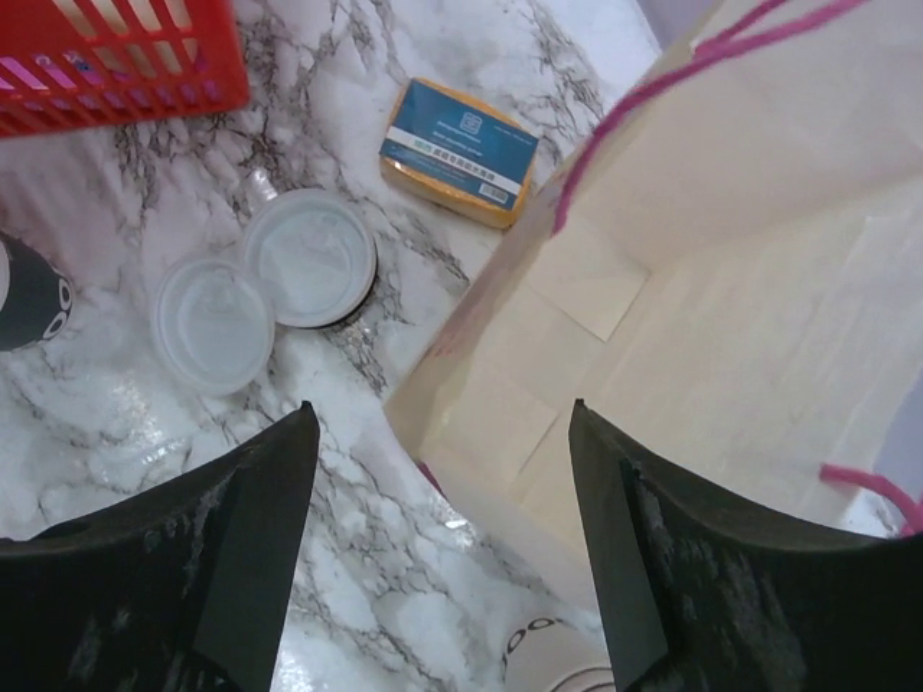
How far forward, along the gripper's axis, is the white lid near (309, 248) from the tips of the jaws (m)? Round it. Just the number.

0.22

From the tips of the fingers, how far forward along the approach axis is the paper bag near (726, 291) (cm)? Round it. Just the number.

14

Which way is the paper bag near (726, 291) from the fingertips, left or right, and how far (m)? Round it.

0.15 to the right

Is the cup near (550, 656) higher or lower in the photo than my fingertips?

lower

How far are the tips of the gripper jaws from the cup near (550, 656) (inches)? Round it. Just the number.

10

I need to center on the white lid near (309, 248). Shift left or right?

left

